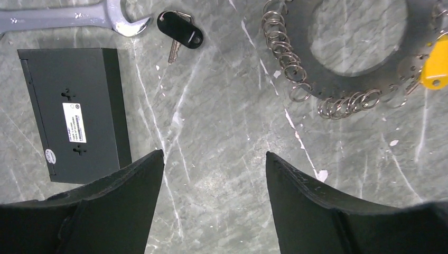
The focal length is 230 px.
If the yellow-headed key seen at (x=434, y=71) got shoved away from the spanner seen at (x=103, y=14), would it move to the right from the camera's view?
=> yes
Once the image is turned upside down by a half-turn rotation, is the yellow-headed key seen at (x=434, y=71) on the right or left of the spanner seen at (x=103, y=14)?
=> left
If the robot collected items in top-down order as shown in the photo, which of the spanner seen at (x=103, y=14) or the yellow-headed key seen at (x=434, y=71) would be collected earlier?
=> the spanner
